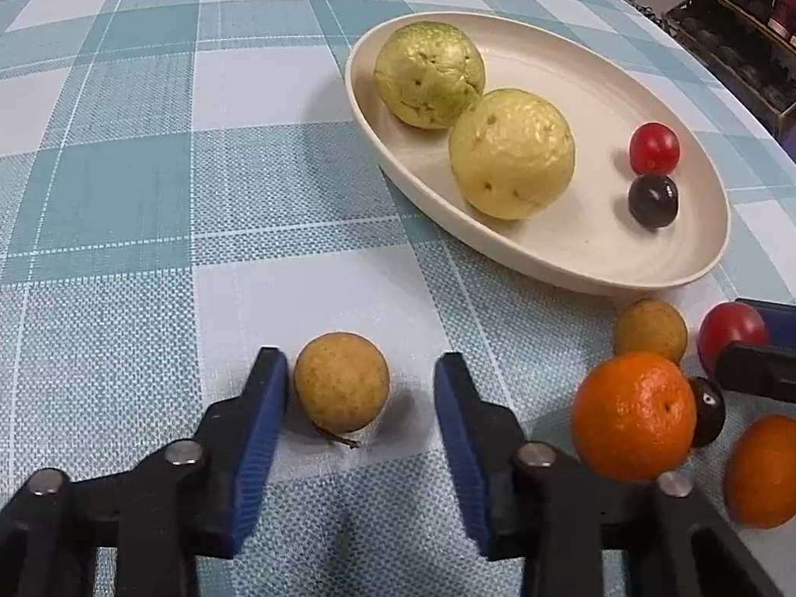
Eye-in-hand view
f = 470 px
(1) Is it the brown round fruit or the cream plate that's farther from the camera?
Solution: The cream plate
(2) how wide the brown round fruit is?
Solution: 1.1in
